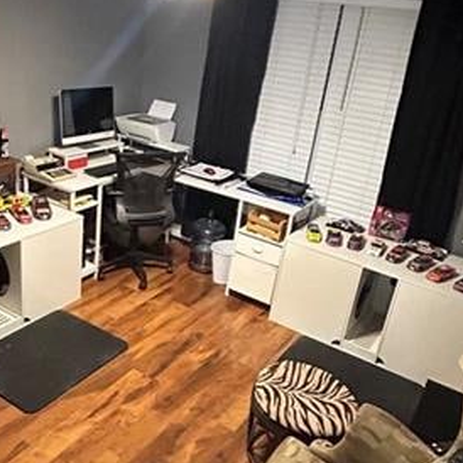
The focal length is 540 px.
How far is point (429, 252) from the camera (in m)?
2.807
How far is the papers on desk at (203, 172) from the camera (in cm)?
350.2
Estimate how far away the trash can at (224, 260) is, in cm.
345.7
